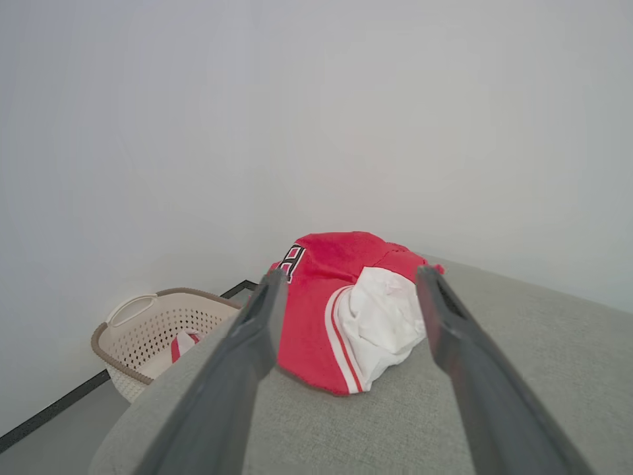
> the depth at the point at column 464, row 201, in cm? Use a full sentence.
Looking through the camera, the point at column 464, row 201 is about 64.5 cm away.
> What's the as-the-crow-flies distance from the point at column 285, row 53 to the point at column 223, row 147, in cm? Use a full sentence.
The vector from the point at column 285, row 53 to the point at column 223, row 147 has a length of 26.8 cm.
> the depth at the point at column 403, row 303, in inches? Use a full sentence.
Measured from the camera, the point at column 403, row 303 is 12.9 in away.
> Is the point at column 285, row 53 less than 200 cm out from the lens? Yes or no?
Yes
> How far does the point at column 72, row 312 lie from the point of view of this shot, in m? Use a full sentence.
In camera coordinates, the point at column 72, row 312 has a depth of 0.627 m.
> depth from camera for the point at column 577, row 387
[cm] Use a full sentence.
The point at column 577, row 387 appears at a camera distance of 28.0 cm.
